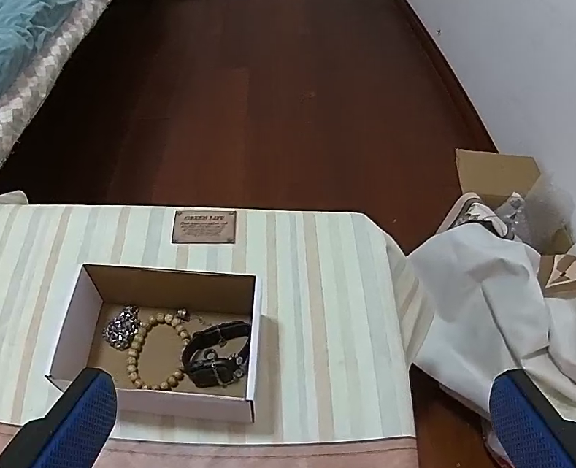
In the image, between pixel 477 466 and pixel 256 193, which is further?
pixel 256 193

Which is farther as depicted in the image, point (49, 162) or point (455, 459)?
point (49, 162)

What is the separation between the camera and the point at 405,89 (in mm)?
1568

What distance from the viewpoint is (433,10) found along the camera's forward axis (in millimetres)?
1664

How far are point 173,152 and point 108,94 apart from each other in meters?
0.438

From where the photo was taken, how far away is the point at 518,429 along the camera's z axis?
0.290 ft

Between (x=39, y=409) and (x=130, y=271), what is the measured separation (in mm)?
175

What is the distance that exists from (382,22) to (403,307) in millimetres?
1794

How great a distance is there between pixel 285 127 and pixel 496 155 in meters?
0.648

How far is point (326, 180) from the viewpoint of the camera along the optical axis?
123.5 centimetres

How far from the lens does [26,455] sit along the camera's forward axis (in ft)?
0.233

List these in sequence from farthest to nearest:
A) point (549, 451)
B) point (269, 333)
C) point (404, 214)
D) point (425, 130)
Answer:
point (425, 130), point (404, 214), point (269, 333), point (549, 451)

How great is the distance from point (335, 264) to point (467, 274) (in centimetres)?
41.7

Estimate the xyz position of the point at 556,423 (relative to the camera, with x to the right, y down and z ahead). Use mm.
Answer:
(57, 40, 78)

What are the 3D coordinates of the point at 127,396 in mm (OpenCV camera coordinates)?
(-136, 136, 344)

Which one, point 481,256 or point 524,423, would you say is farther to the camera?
point 481,256

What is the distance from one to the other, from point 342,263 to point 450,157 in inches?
38.81

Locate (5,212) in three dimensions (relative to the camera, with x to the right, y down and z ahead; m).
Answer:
(-0.390, -0.032, 0.534)

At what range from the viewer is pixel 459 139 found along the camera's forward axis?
140.1 cm

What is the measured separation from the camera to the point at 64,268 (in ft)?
1.590

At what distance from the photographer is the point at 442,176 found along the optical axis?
128.2 centimetres

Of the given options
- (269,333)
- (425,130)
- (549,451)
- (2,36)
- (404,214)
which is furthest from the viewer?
(425,130)

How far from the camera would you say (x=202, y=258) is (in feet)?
1.657
